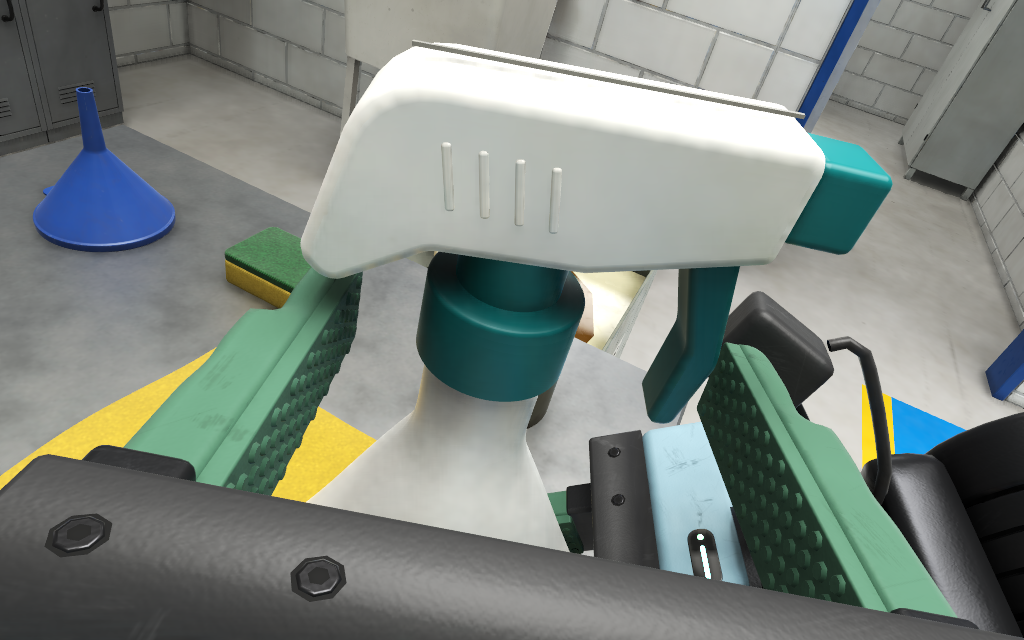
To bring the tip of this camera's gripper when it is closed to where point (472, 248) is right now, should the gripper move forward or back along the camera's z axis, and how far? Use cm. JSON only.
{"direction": "back", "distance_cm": 4.1}

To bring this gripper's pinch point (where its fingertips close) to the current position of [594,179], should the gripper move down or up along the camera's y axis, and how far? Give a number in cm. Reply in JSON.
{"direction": "up", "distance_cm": 2.7}

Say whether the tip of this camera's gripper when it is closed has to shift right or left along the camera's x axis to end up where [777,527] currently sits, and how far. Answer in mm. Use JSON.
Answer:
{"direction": "right", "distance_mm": 40}

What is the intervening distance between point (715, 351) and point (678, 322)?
0.01m

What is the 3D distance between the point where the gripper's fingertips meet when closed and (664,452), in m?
0.09

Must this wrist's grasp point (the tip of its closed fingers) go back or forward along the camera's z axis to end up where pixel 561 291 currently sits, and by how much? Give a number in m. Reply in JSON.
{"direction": "back", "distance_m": 0.025}

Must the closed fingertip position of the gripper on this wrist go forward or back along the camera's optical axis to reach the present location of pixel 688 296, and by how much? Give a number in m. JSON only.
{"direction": "back", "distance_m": 0.028}

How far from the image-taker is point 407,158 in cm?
10.2

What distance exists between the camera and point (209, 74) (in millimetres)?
3042

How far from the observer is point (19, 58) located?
2.06 metres

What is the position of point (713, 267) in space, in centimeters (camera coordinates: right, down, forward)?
(3.7, -1.0, 11.8)

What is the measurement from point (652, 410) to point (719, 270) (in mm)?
39

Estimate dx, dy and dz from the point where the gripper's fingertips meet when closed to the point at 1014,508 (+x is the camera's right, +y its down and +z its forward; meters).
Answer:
(0.125, 0.045, 0.015)

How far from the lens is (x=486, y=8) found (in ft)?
5.95

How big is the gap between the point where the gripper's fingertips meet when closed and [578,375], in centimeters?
43.6

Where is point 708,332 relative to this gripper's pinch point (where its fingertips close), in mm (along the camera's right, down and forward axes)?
(33, -2, -25)

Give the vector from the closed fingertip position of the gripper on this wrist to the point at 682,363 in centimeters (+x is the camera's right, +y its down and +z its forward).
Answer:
(3.0, 0.5, -1.8)

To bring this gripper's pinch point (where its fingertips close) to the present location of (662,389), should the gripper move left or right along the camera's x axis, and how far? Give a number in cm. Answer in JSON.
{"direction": "right", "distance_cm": 2.7}

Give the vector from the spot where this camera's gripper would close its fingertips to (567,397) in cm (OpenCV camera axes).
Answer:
(4.2, 6.3, 40.4)

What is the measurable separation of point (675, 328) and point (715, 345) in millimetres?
13
